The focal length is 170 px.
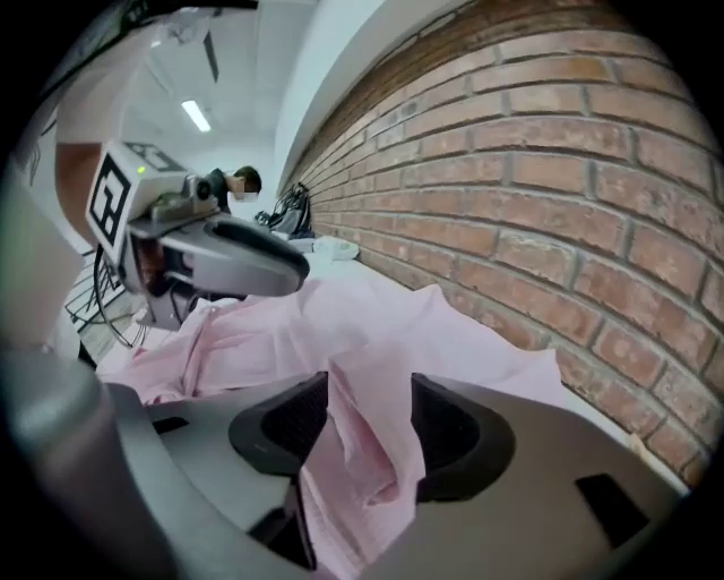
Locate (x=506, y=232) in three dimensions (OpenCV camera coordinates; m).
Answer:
(0.209, -0.086, 0.205)

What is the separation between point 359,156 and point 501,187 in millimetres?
487

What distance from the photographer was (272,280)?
109 mm

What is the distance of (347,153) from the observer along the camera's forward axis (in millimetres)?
557

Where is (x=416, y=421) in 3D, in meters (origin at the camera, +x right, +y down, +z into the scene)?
(0.034, 0.086, 0.095)

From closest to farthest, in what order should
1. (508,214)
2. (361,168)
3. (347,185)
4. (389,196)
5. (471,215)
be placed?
(508,214) < (471,215) < (389,196) < (361,168) < (347,185)

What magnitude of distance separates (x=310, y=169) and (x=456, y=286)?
1244mm

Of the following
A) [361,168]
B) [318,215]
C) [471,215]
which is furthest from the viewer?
[318,215]

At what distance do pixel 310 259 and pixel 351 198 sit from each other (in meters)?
0.28

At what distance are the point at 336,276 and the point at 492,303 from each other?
0.35m

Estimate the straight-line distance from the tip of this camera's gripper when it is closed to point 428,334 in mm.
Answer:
166

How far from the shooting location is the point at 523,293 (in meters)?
0.20

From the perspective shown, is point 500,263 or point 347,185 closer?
point 500,263

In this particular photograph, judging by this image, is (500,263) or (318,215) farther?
(318,215)

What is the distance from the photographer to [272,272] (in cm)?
10.6

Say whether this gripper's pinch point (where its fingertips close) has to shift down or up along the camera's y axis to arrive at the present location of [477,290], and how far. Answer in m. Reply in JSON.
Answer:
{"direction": "up", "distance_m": 0.054}

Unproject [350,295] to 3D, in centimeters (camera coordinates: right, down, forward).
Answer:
(-3.1, 0.9, 35.1)

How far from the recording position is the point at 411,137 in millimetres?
306

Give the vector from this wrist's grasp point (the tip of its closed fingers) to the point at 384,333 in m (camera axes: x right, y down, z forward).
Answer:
(0.035, 0.010, 0.142)

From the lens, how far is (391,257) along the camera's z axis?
45.6 cm

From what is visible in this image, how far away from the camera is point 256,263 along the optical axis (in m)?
0.10

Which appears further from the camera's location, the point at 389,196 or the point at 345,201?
the point at 345,201

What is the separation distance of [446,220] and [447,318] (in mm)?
182

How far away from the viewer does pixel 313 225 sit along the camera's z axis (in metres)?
1.12

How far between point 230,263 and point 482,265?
0.32m

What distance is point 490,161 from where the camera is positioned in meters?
0.19

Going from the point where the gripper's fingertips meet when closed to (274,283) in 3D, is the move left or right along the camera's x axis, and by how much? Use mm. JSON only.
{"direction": "left", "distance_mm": 56}
